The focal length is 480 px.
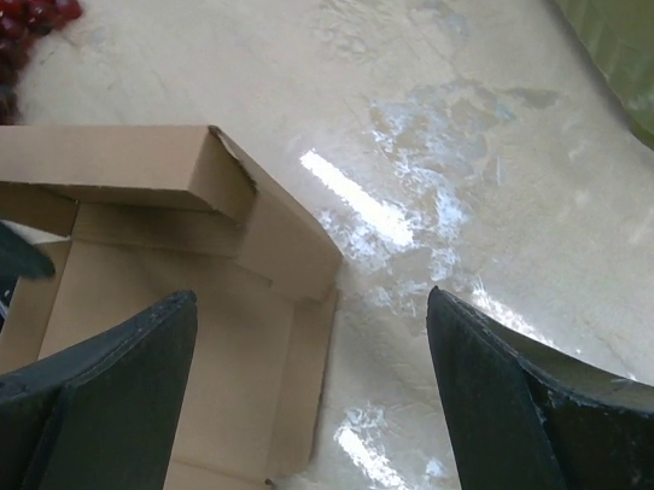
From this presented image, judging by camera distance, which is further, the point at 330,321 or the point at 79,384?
the point at 330,321

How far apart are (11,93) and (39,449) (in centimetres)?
45.3

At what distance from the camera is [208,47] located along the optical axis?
14.68 inches

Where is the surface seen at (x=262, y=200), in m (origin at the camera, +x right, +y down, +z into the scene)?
(-0.027, -0.018, 0.194)

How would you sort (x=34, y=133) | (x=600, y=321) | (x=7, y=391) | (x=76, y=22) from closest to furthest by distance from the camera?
(x=7, y=391)
(x=34, y=133)
(x=600, y=321)
(x=76, y=22)

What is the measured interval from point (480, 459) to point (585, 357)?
182mm

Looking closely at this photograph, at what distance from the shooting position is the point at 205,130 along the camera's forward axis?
18.3 centimetres

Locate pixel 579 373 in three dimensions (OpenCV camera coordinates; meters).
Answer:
(0.043, 0.022, 0.082)

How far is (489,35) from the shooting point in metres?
0.31

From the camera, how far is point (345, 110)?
1.068ft

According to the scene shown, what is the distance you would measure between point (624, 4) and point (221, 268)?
0.26 m

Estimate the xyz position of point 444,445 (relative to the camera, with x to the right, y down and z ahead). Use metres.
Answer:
(0.064, 0.109, 0.259)

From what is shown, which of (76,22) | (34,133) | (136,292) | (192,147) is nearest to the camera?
(192,147)

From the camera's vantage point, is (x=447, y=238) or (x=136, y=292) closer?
(x=447, y=238)

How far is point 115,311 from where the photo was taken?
33.5 centimetres

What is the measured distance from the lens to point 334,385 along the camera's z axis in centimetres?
28.2

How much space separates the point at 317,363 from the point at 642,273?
0.18 metres

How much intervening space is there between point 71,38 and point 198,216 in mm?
236

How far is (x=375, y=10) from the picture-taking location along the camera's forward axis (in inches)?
13.36

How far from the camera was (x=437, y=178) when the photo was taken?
0.973 feet

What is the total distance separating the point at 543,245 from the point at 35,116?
418mm

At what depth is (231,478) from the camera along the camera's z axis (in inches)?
11.12
